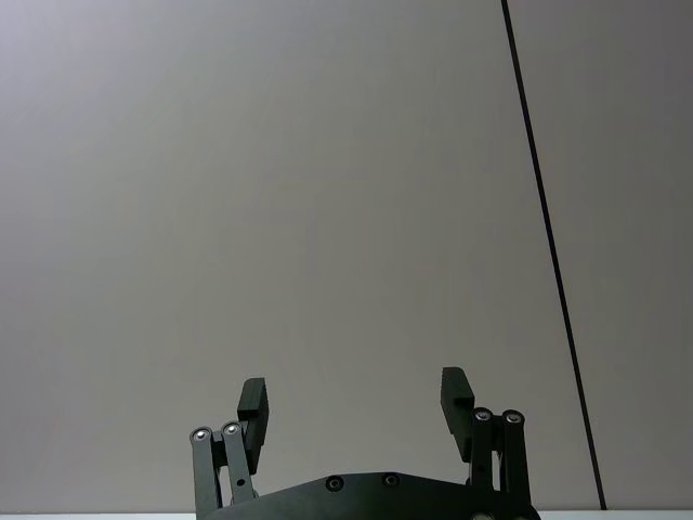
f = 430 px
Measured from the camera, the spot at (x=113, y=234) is 49.2 cm away.
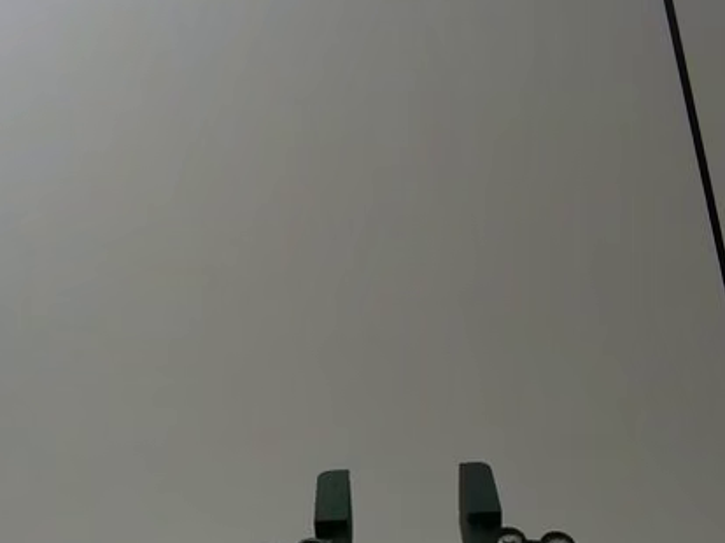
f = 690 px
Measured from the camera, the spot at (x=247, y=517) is 50.3 cm away.
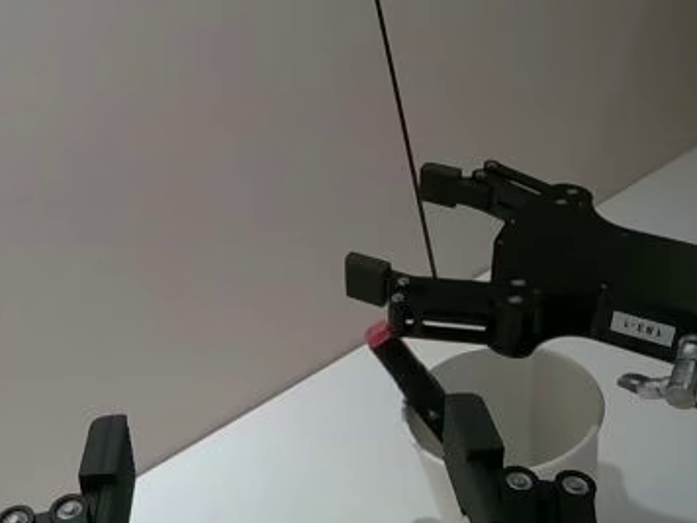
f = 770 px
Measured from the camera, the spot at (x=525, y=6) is 63.4 cm away.
